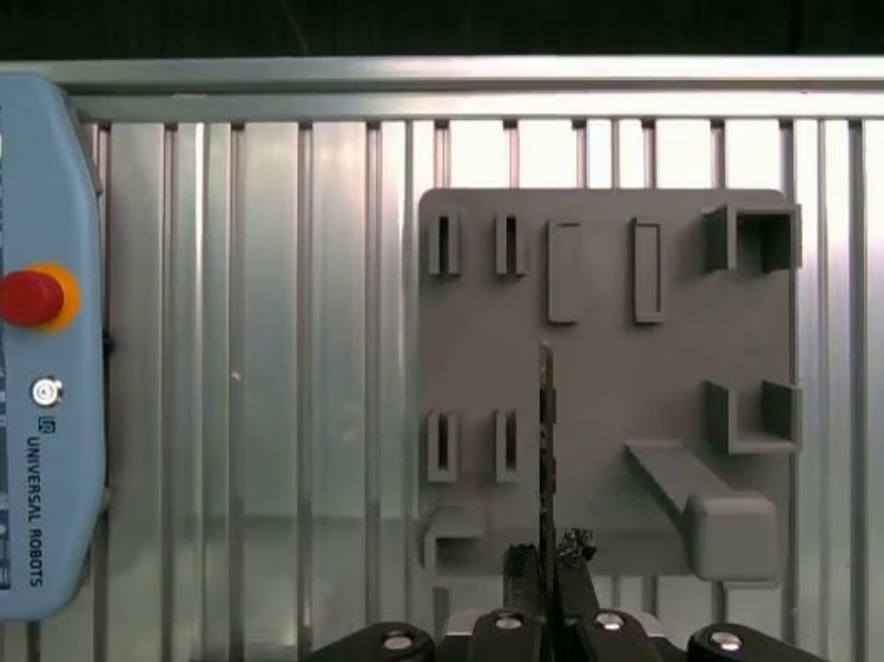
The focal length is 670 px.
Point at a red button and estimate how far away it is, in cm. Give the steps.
Pixel: (29, 296)
Edges: (30, 271), (30, 326)
Span in pixels = 326 - 271 = 55 px
Actual span ~ 2.8 cm
Distance = focal length * actual span / span in pixels = 670 * 2.8 / 55 = 34.1 cm
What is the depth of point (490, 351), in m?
0.371
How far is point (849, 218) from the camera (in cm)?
37.6
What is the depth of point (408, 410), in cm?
37.7
